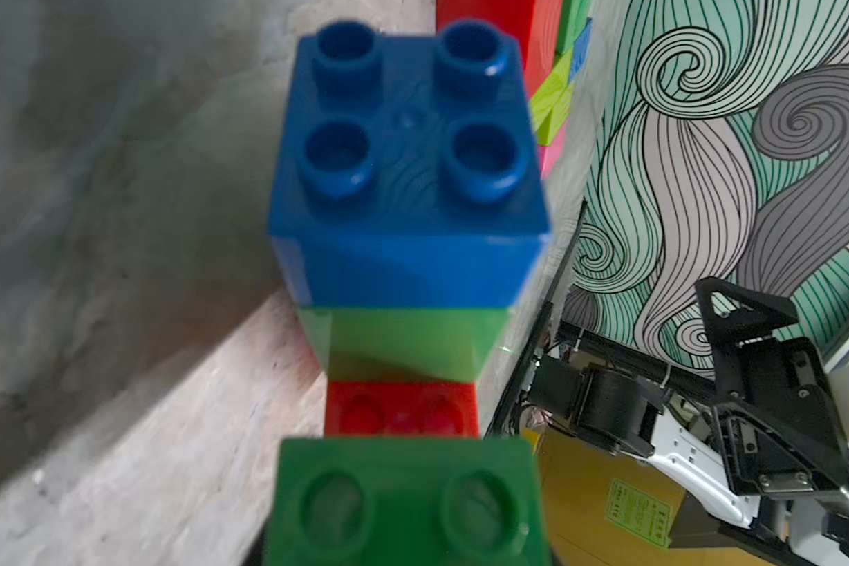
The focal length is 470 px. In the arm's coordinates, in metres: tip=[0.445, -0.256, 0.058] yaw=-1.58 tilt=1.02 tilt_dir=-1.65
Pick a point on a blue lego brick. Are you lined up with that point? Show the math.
Blue lego brick: at (406, 194)
Spot straight below the gripper: (239, 380)
Offset right in the picture ≈ -0.006 m (measured parallel to the ground, though from here the point appears right of the landing spot)
Offset up in the picture ≈ 0.065 m
Picture right, in the arm's axes = (cos(yaw), sin(yaw)) = (cos(-1.58), sin(-1.58)) = (-0.009, -1.000)
Picture up, in the arm's axes = (-sin(yaw), cos(yaw)) = (1.000, -0.009)
Move = offset right * picture right + offset up * picture up = -0.006 * (-0.009, -1.000) + 0.065 * (1.000, -0.009) = (0.065, 0.005) m
Goal = tip + move = (0.445, -0.256) + (0.065, 0.005) = (0.510, -0.251) m
Length of the move = sqrt(0.065^2 + 0.005^2) = 0.065 m
Lined up (within 0.02 m)? 0.065 >= 0.02, so no
